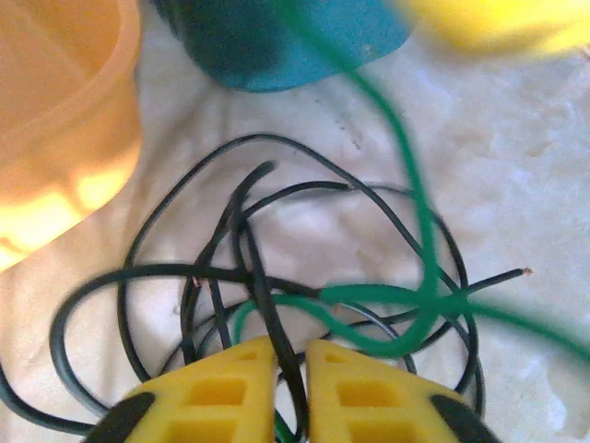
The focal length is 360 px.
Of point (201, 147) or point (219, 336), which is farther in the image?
point (201, 147)

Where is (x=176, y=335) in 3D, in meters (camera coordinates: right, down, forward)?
(-0.042, 0.041, 0.135)

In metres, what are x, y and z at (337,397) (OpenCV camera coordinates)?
(0.009, 0.031, 0.065)

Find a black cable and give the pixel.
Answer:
(261, 300)

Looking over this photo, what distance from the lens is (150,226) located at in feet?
0.494

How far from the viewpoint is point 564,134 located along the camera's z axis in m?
0.217

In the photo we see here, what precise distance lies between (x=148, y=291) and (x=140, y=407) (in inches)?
3.32

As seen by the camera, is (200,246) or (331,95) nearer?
(200,246)

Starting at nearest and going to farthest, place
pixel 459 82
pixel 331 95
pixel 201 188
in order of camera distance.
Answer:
1. pixel 201 188
2. pixel 331 95
3. pixel 459 82

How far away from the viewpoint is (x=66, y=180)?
0.368 feet

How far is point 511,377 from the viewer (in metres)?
0.147

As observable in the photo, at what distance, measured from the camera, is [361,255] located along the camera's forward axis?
16.1 cm

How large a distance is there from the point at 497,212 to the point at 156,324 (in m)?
0.168

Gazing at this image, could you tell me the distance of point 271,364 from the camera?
0.257 ft

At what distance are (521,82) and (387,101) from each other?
10.2cm

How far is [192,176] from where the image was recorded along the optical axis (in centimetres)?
16.4

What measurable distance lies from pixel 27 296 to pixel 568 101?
0.312 m

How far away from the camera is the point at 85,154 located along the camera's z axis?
0.361 ft
